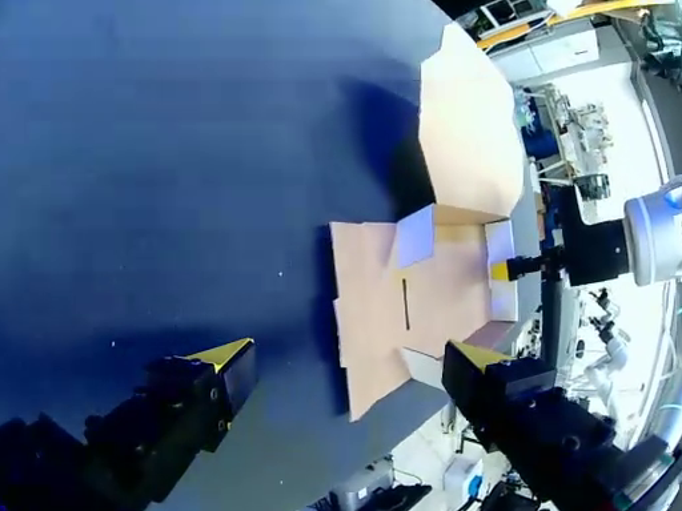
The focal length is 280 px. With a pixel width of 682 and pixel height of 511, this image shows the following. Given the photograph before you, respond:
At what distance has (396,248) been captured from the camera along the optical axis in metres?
0.22

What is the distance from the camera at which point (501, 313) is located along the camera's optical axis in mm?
326

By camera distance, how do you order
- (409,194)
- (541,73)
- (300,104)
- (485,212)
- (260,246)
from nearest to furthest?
(260,246), (300,104), (409,194), (485,212), (541,73)

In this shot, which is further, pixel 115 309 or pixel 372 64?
pixel 372 64

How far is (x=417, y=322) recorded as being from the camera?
235mm

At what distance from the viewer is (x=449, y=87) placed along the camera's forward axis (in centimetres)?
17.6

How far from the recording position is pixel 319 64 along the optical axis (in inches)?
7.25

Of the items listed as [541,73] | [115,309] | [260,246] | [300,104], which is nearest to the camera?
[115,309]

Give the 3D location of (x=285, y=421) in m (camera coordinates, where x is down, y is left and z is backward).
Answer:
(0.103, 0.035, -0.151)

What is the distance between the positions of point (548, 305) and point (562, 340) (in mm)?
290

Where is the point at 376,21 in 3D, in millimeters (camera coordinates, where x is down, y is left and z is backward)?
(-268, -38, -240)

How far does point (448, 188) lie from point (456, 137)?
0.137 feet

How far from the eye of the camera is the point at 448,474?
1.72m

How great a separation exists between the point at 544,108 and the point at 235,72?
195.46 inches

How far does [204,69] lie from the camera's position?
129 millimetres

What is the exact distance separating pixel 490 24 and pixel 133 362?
13.101 feet

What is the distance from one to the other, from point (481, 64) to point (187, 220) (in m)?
0.29

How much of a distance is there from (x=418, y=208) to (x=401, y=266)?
63 millimetres

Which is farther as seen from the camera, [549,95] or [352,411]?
[549,95]

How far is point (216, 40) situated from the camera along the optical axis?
0.431 feet

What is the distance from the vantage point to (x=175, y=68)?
4.59 inches

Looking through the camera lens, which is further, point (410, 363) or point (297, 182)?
point (410, 363)

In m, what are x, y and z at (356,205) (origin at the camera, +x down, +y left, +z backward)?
(-0.036, -0.011, -0.198)
